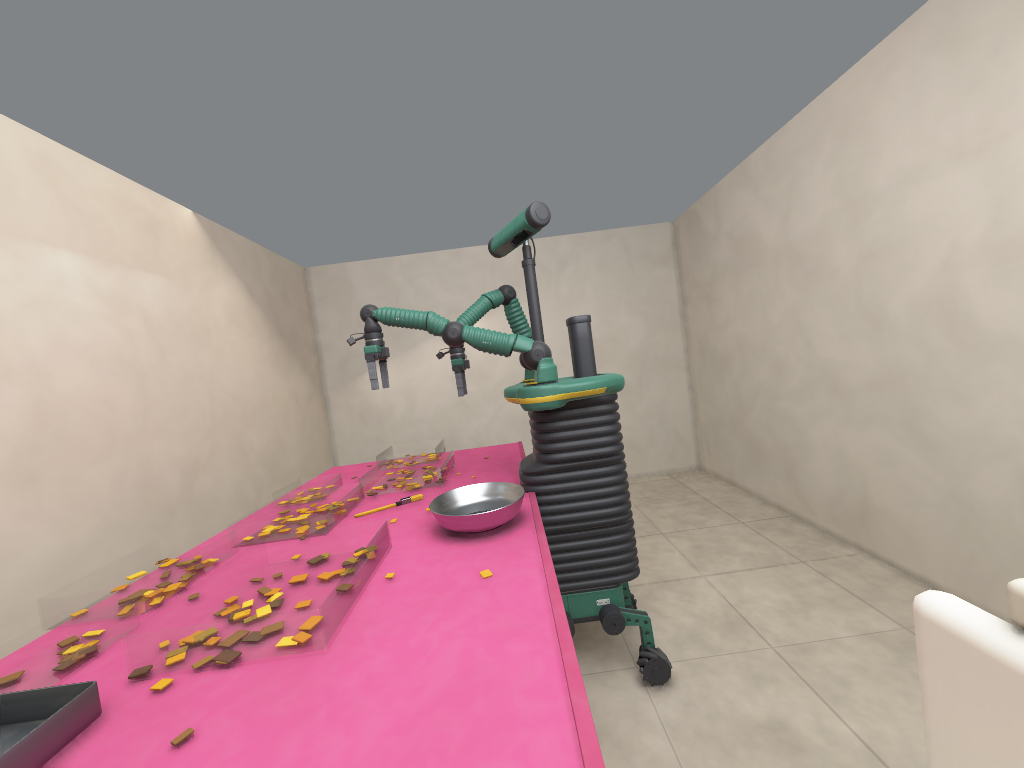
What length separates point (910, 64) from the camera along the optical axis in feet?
5.360

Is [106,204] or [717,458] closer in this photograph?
[106,204]

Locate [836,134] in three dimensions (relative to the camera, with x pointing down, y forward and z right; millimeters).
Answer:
(-1260, 2007, 1639)

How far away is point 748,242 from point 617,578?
2.477 metres

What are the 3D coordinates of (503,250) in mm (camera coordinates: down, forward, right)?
(-572, 1703, -36)

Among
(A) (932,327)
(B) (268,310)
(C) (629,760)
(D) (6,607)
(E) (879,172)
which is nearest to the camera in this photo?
(C) (629,760)

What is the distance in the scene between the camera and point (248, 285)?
2889 millimetres

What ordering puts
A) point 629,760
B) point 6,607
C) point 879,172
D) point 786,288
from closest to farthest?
point 629,760
point 6,607
point 879,172
point 786,288

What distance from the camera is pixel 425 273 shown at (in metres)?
3.823

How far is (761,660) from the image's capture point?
60.56 inches

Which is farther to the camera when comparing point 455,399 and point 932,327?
point 455,399

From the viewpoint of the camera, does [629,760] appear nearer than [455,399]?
Yes

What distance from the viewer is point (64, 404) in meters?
1.588

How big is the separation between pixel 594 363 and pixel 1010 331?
1.471 m

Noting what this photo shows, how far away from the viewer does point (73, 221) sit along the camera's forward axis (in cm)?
171.6

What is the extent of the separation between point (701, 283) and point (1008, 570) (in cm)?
254.3

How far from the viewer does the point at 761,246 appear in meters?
2.664

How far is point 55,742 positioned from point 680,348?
4.150 meters

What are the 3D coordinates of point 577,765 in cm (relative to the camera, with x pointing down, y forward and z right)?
(47.3, 49.3, 8.1)

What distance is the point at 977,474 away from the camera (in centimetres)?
158.8

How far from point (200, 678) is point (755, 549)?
2.609m

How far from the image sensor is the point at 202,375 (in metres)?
2.335

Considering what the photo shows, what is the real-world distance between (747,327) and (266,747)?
3.284 metres
